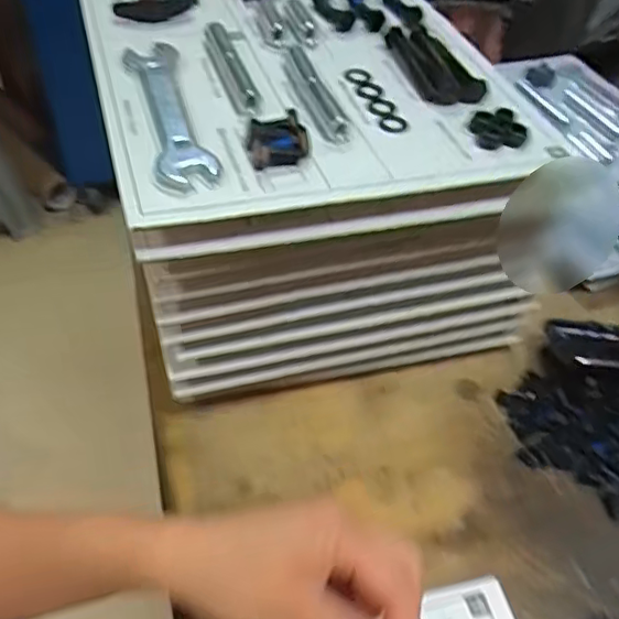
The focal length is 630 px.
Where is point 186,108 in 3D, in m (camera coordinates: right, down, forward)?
(-0.074, -0.122, 0.382)

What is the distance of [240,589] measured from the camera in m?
0.287

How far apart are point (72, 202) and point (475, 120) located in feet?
5.002

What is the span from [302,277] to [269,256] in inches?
1.39

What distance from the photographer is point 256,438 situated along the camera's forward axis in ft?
1.463

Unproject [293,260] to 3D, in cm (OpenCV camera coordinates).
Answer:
(-0.9, -2.9, 36.9)

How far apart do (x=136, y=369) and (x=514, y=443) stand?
1331 millimetres

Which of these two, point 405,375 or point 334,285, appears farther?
point 405,375

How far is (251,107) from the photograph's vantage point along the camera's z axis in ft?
1.294

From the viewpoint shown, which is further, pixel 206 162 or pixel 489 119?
pixel 489 119

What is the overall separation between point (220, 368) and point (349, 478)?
0.386 ft

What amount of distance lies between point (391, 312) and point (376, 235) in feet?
0.259

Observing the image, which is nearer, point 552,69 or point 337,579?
point 337,579

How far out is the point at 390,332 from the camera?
0.450 m

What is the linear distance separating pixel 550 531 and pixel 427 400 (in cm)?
12.1

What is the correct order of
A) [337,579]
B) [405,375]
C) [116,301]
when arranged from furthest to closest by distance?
[116,301]
[405,375]
[337,579]

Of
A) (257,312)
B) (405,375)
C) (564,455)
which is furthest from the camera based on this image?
(405,375)

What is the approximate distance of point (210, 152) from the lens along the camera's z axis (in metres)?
0.349

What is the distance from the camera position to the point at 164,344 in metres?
0.386

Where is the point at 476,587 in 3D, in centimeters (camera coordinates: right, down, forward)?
(10.1, 16.8, 38.1)

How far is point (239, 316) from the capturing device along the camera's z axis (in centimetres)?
39.2

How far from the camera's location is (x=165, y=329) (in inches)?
14.90

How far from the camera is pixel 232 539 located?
0.972ft
